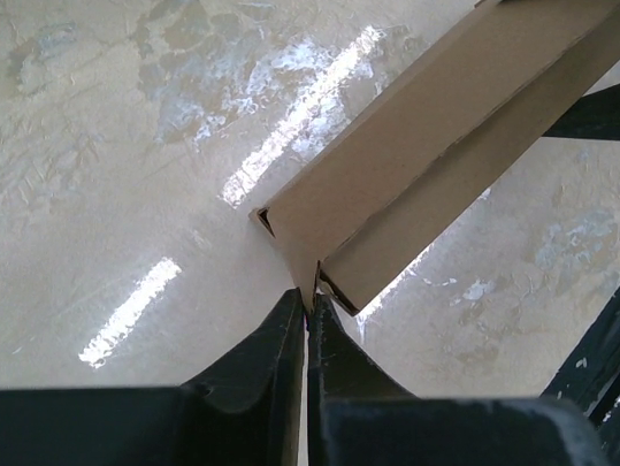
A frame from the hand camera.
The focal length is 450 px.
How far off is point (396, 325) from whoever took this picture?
Approx. 26 cm
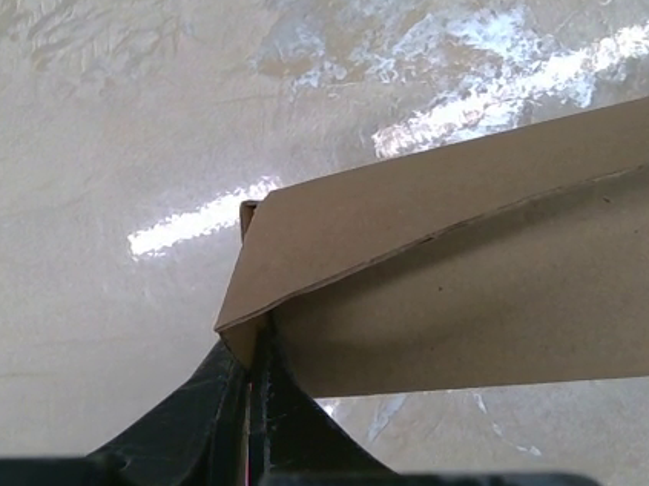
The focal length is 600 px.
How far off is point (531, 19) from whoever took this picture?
Approx. 22 cm
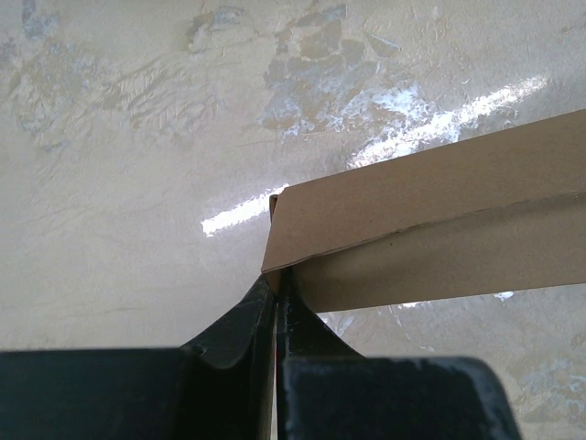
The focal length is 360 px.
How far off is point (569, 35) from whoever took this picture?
Approx. 20 cm
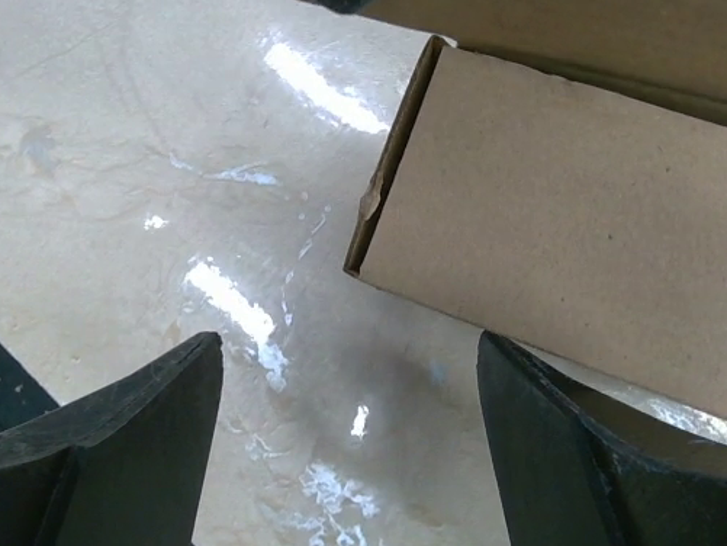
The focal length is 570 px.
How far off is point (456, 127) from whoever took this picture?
Approx. 11 cm
